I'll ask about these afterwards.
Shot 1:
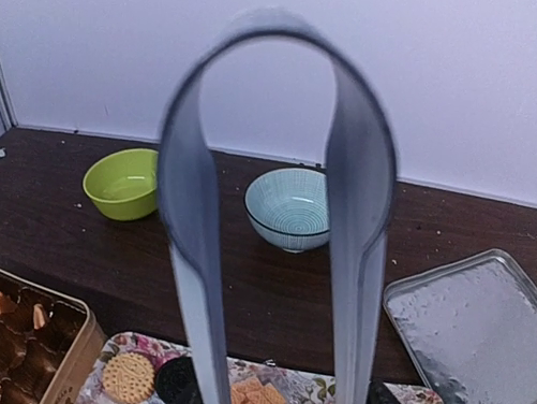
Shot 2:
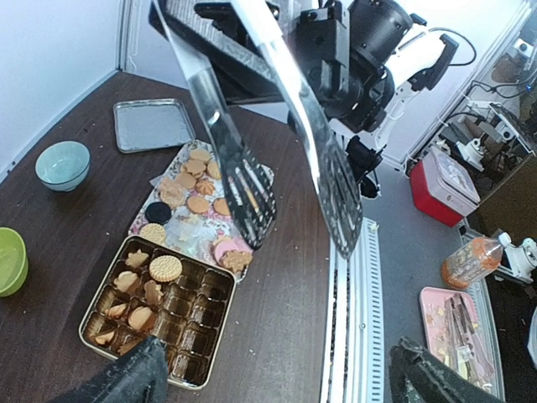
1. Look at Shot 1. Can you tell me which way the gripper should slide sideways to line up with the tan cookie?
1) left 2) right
1)
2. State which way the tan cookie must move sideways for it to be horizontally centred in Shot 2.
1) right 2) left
1)
